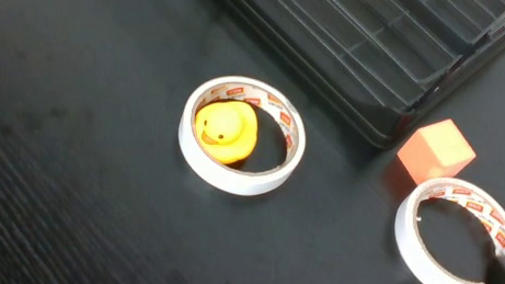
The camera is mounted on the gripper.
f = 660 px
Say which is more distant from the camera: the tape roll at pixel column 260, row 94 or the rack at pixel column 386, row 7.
It would be the rack.

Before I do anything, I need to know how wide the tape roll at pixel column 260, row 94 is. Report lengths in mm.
89 millimetres

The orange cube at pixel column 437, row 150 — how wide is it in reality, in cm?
Around 5.0 centimetres across.

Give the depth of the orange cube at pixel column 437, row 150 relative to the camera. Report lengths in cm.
Close to 51.1 centimetres.

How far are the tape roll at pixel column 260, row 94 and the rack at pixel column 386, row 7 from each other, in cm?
Close to 17.6 centimetres.

